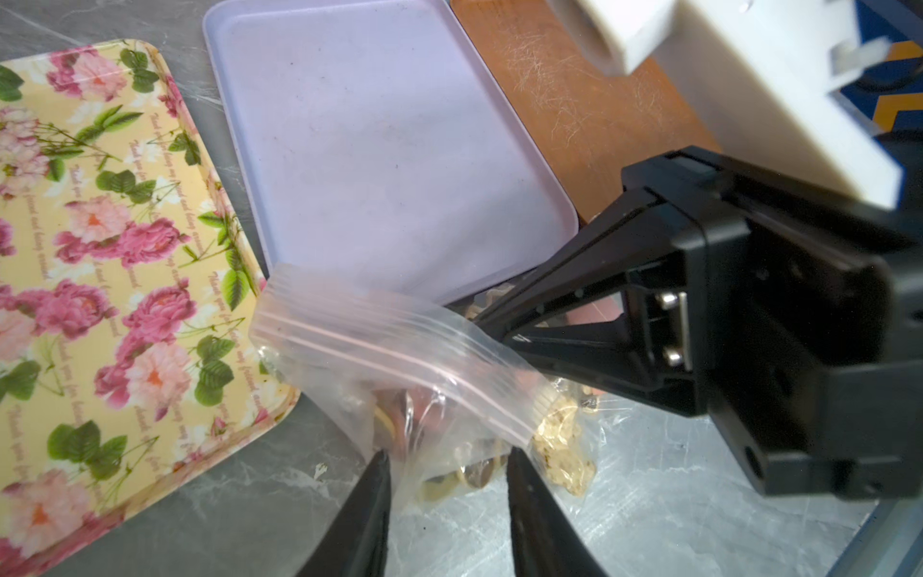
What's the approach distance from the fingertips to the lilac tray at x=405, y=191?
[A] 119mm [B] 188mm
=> B
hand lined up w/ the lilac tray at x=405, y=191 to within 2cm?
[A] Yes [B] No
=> B
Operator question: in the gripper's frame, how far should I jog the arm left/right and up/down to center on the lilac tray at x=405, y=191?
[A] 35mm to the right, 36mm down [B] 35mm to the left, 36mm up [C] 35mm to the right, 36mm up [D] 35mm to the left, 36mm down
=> B
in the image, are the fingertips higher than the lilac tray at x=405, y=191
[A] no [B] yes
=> A
